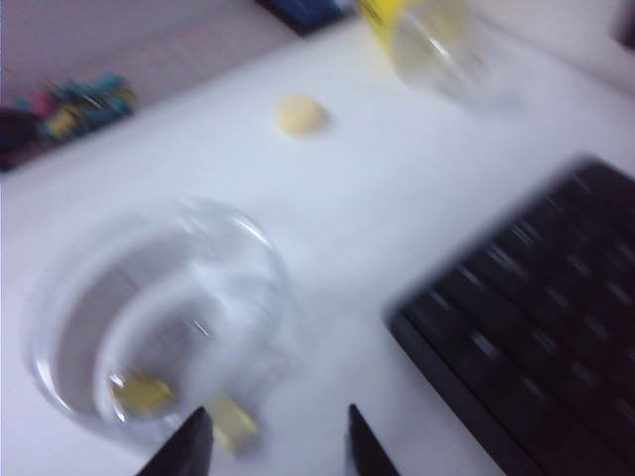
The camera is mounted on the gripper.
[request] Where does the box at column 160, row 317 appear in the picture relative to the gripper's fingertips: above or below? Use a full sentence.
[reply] The box at column 160, row 317 appears above the gripper's fingertips in the picture.
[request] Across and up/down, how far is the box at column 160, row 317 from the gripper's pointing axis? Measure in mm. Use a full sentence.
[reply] In the gripper's own frame, pointing the fingers straight at the box at column 160, row 317 calls for a shift of 80 millimetres left and 81 millimetres down.
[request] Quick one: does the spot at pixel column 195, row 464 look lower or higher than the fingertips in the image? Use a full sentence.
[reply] In the image, the spot at pixel column 195, row 464 appears lower than the fingertips.
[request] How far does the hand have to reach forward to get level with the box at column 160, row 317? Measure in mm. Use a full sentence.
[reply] The remaining forward travel before the fingers are even with the box at column 160, row 317 is 118 millimetres.
